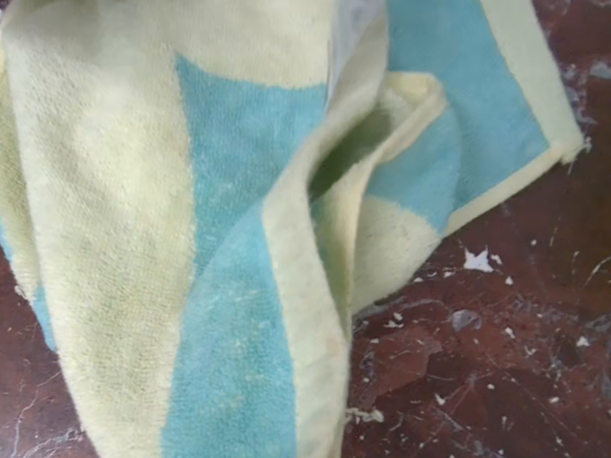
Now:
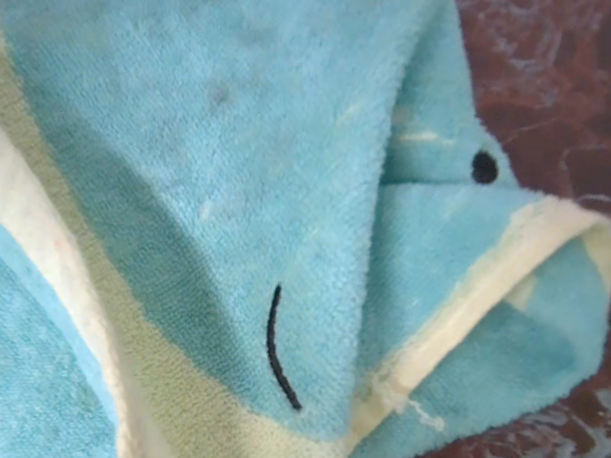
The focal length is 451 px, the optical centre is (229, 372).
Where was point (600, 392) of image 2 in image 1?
out of view
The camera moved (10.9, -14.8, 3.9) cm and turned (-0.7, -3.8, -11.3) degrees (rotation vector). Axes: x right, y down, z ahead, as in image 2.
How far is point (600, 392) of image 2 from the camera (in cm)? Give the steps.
In image 1: out of view, so can't triangulate
Depth ≈ 13.3 cm
